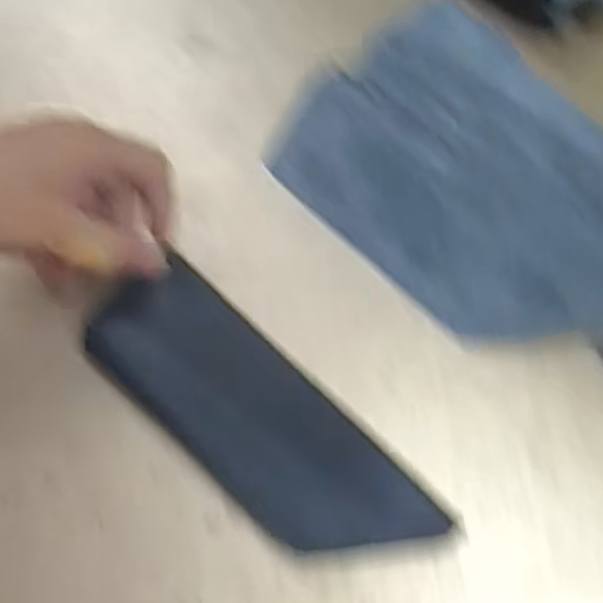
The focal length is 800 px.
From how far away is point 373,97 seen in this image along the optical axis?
43.4 centimetres

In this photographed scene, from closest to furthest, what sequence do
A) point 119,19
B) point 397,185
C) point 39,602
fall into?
point 39,602 → point 397,185 → point 119,19

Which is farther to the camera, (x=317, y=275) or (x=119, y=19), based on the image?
(x=119, y=19)

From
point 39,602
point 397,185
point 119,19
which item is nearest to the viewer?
point 39,602

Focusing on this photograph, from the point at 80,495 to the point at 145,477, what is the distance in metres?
0.033

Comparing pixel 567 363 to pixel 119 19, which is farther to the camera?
pixel 119 19

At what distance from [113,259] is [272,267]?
9.8cm

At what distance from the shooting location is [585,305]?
0.418 meters

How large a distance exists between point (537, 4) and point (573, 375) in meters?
0.233

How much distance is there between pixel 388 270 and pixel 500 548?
157 mm

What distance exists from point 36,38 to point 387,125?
0.224 metres

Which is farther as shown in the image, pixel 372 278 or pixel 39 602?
pixel 372 278

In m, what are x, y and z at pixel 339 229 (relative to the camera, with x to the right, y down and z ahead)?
(0.022, -0.041, 0.451)

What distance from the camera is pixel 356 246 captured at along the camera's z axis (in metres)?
0.448

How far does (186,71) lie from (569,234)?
0.247 m

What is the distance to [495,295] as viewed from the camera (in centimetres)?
42.2

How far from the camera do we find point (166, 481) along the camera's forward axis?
0.397m

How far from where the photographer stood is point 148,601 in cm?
38.2

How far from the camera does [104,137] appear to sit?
1.237 ft

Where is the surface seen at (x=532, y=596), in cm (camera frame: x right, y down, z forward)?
(11.4, 14.5, 38.9)

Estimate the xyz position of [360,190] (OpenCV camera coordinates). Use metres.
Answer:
(0.033, -0.061, 0.437)

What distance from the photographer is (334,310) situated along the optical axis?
43.5 cm

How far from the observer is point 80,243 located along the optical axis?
373 millimetres
